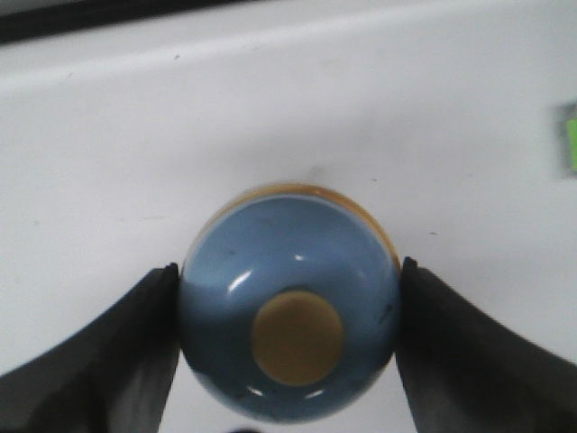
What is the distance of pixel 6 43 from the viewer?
0.208 meters

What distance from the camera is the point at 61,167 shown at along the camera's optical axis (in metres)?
0.209

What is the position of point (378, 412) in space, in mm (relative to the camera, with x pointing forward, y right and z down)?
(216, 43, 105)

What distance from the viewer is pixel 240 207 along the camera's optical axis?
106mm

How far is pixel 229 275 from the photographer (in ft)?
0.319

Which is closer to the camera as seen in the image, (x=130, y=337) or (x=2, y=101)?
(x=130, y=337)

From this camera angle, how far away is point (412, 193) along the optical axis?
217 mm

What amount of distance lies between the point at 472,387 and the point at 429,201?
5.66 inches

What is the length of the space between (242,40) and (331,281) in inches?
6.00

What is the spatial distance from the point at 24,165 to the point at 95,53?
0.062 meters

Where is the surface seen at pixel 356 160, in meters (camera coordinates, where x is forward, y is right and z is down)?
(0.216, 0.033, -0.018)

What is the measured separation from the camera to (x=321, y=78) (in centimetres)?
21.6

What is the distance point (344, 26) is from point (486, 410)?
0.183 metres

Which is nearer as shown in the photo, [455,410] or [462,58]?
[455,410]

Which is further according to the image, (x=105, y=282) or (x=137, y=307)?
(x=105, y=282)

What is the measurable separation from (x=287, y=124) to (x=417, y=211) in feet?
0.252

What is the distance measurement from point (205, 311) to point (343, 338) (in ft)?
0.103

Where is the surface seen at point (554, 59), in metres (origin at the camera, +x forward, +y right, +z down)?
(0.220, 0.131, -0.068)

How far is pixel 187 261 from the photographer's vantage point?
0.108 metres

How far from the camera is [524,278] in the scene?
219 mm

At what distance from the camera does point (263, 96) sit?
214 mm
